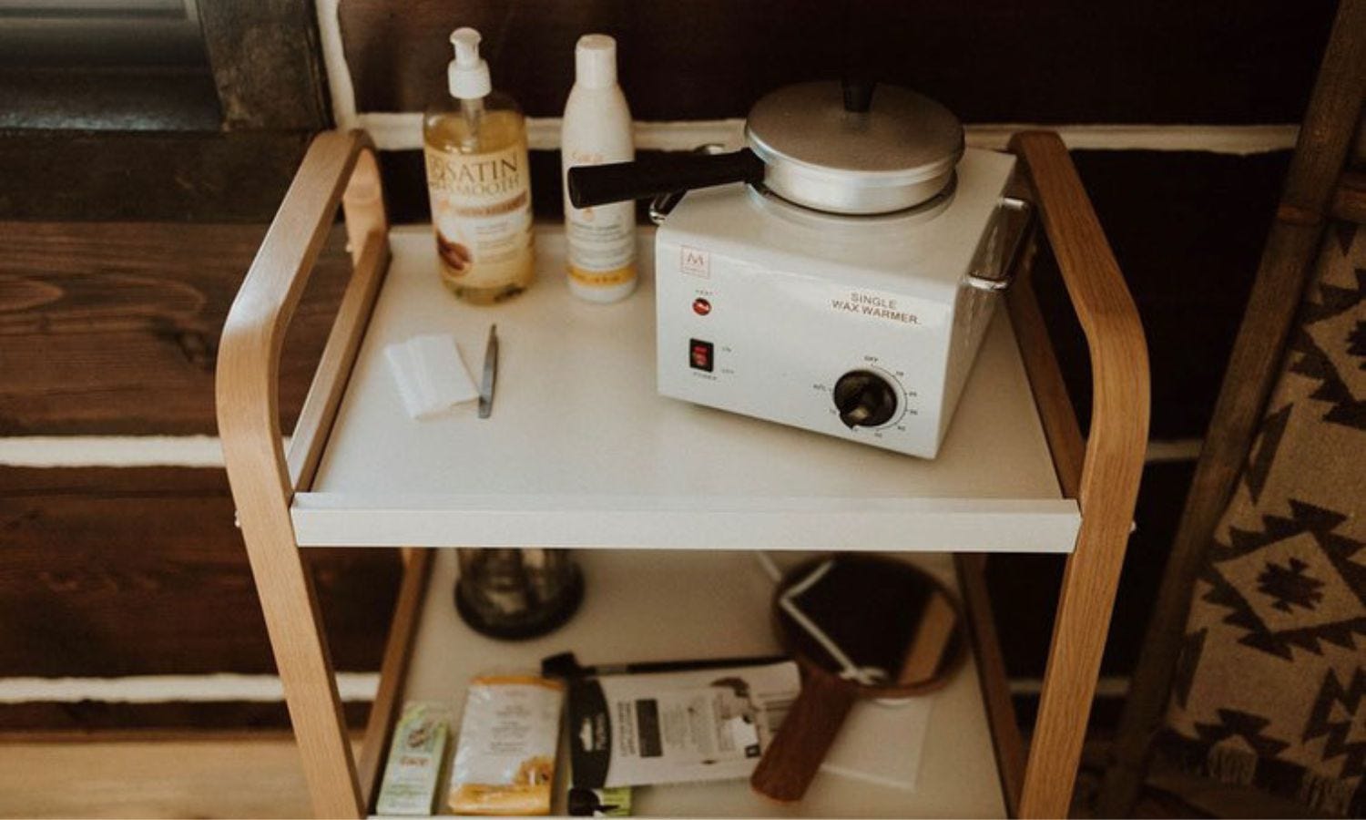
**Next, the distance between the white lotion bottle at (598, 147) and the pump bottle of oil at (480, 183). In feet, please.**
~0.3 feet

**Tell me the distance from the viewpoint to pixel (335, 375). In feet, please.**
I'd say 4.6 feet.

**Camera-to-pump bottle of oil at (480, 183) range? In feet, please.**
Its depth is about 4.7 feet.

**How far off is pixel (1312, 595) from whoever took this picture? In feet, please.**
5.3 feet or so.

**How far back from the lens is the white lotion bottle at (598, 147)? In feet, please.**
Maybe 4.7 feet.

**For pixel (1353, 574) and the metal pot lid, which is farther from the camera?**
Pixel (1353, 574) is farther.

